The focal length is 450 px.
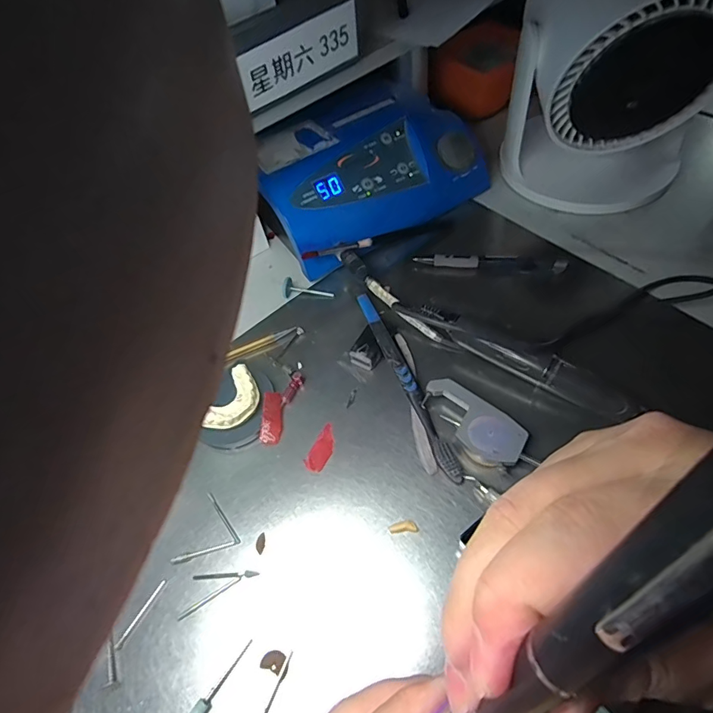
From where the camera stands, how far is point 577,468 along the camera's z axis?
0.124 metres

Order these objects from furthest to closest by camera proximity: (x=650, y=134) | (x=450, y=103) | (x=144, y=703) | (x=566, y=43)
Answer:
(x=450, y=103) > (x=650, y=134) > (x=566, y=43) > (x=144, y=703)

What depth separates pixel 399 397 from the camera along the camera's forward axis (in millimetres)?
351

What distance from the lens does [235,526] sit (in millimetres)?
312

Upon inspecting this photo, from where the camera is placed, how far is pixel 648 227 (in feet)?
1.493

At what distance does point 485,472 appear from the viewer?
0.309 metres

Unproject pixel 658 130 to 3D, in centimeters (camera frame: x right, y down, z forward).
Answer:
(28.2, -21.1, 42.4)

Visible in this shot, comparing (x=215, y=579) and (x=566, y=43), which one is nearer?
(x=215, y=579)

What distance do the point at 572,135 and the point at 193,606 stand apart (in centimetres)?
49.8

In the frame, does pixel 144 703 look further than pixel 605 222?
No

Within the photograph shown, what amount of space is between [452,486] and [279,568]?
126 mm

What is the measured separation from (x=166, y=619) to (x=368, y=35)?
0.490 meters

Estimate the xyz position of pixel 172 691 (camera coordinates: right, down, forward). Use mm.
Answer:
(-106, 193, 261)

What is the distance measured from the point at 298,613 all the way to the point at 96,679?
123 millimetres

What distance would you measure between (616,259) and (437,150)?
0.196 meters

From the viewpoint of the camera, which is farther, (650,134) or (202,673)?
(650,134)

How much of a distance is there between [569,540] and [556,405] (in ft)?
0.853

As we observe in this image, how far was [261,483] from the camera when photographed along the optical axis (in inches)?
12.88

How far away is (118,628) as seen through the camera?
0.283 meters

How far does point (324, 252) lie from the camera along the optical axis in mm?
409

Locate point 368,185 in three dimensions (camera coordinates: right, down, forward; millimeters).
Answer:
(11, -159, 422)

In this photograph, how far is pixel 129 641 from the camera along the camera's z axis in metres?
0.278

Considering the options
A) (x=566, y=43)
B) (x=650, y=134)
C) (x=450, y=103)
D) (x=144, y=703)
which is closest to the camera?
(x=144, y=703)
